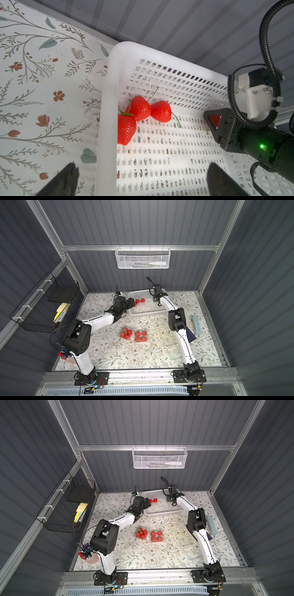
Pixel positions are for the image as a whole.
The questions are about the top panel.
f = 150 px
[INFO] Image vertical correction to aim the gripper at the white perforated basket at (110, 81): up
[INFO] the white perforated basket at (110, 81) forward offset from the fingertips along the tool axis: 3 inches
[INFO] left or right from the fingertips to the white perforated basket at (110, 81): left
